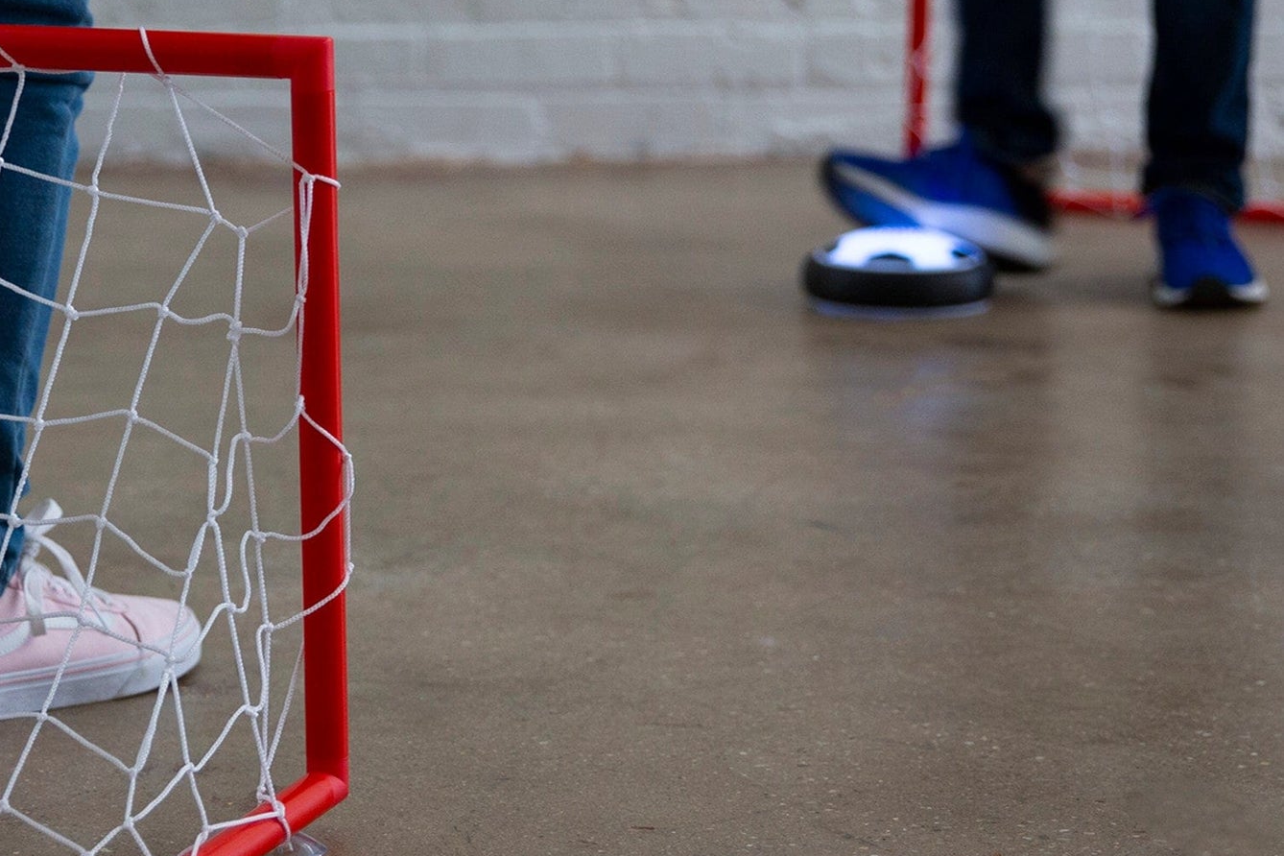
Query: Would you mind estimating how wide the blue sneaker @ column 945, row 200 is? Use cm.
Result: It's about 9.4 cm across.
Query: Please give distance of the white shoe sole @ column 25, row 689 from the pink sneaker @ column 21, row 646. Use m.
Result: 0.026 m or so.
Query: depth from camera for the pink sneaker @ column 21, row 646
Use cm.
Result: Estimated at 207.3 cm.
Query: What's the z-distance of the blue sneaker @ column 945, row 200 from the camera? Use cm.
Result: 338.4 cm, roughly.
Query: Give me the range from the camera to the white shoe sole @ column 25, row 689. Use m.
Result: It's roughly 2.070 m from the lens.
